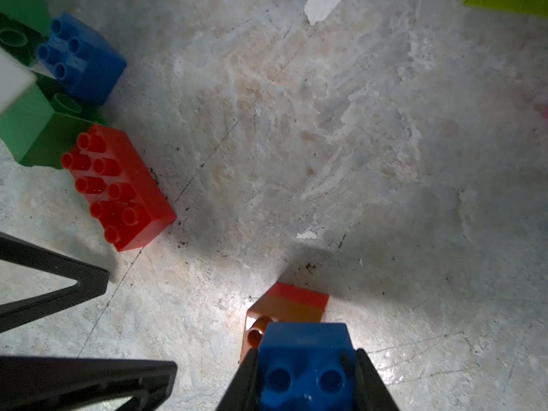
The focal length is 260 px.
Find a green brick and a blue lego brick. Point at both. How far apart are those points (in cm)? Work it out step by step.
Green brick: at (40, 126), depth ~ 13.9 cm
Blue lego brick: at (78, 55), depth ~ 14.5 cm
Offset in the image plane ~ 4.2 cm
Depth offset = 14.5 - 13.9 = 0.6 cm
Distance = sqrt(offset in the image plane**2 + depth offset**2) = sqrt(4.2**2 + 0.6**2) = 4.2 cm
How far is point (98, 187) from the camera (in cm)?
14.9
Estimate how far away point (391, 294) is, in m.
0.138
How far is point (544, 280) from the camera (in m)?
0.124
